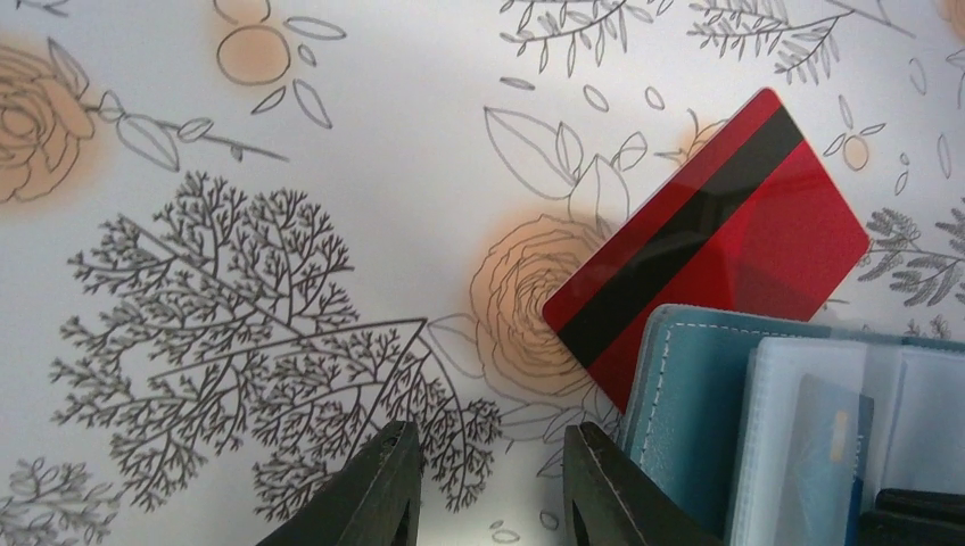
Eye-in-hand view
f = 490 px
Q1. If this image were a map with north pointing up, which of the red card at (745, 239) or the blue credit card at (832, 412) would lie further north?
A1. the red card

Q2. If a gradient fades the image to black at its bottom edge, which of the blue credit card at (832, 412) or the red card at (745, 239) would be dimmed more?
A2. the blue credit card

Q3. If this image were split down the middle into two tiles, which tile would lack the red card at (745, 239), right or left?
A3. left

Q4. Suppose the picture were reflected as in a mirror. Where would the red card at (745, 239) sit relative to the gripper, right or left?
A4. left

